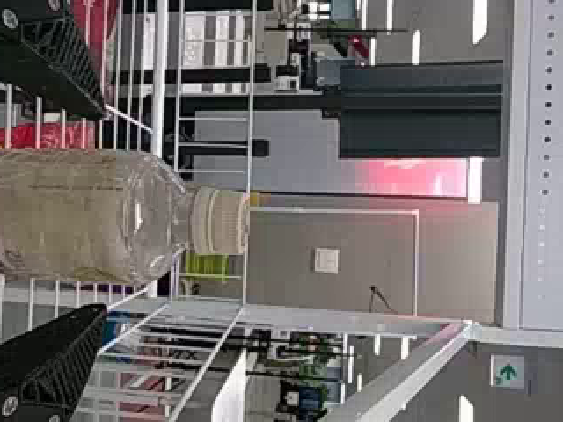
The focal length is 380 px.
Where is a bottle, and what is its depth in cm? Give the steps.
Position in the image: (69, 215)
Edges: (96, 281), (100, 151)
Apparent size = √((100 − 96)² + (281 − 151)²) = 130 px
Actual size ≈ 5.7 cm
Distance from the camera = focal length × actual size ÷ apparent size = 380 × 5.7 ÷ 130 = 16.7 cm
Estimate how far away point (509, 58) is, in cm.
35.4
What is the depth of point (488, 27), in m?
3.47
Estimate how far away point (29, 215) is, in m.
0.16
